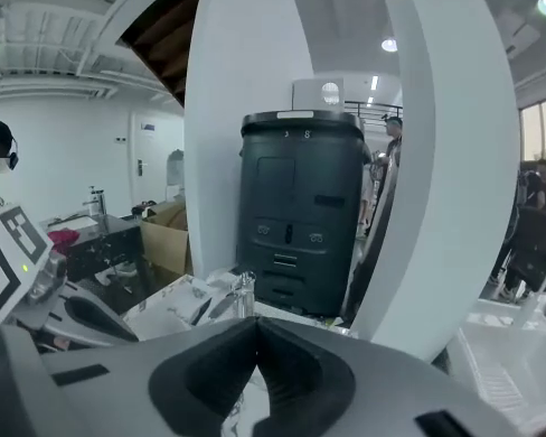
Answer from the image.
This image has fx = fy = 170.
What's the camera's distance to the spot at <395, 256>? Measure in centimeters.
Answer: 34.7 cm.
I'd like the distance from the camera to the spot at <295, 112>. Measure in centimeters.
Answer: 54.1 cm.
which of the spot at <138, 332> and the spot at <146, 175> does the camera see from farther away
Answer: The spot at <146, 175>.
I'd like the distance from the camera to the spot at <227, 232>. Measure in centimeters.
Answer: 98.0 cm.
